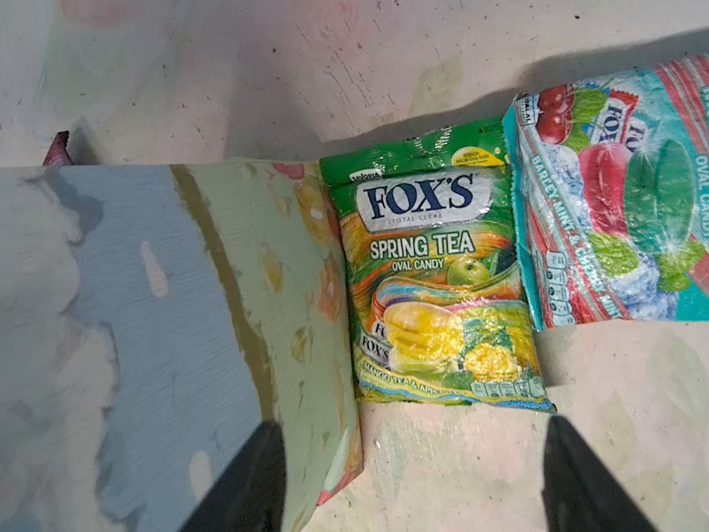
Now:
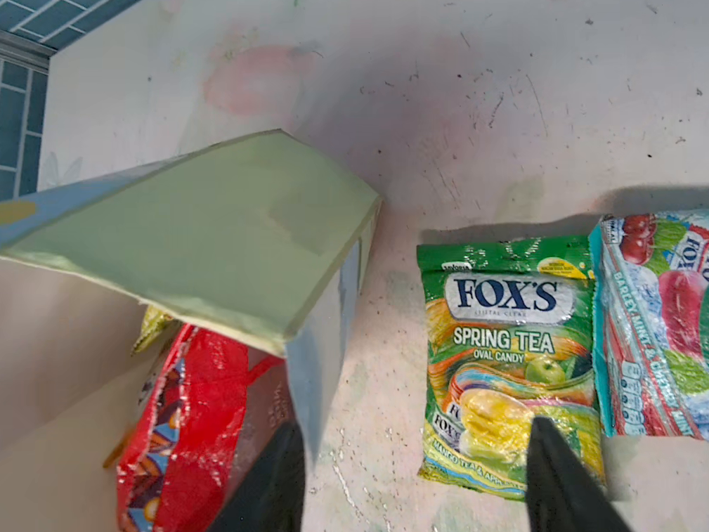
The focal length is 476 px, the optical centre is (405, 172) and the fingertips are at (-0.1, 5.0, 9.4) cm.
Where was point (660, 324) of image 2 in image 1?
[583, 206]
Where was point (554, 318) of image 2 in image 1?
[472, 214]
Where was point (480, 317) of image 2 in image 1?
[394, 226]
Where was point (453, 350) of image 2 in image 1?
[372, 266]
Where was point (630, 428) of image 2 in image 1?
[559, 319]
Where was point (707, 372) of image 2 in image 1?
[634, 251]
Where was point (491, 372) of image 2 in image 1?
[412, 283]
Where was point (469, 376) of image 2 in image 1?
[390, 291]
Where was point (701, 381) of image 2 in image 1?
[628, 261]
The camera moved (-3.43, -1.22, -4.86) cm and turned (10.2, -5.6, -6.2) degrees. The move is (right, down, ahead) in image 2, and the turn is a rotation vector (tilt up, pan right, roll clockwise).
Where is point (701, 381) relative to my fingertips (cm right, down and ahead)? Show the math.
Same point in image 1: (628, 261)
Lens distortion: small, but non-square pixels can throw off triangulation
Estimated depth ≈ 26.0 cm
Right of the camera ≈ 16.2 cm
Down from the camera ≈ 10.7 cm
Offset = (right, down, depth) - fingertips = (16.2, 10.7, 26.0) - (-0.1, 5.0, 9.4) = (16.3, 5.7, 16.6) cm
Between the fingers? no
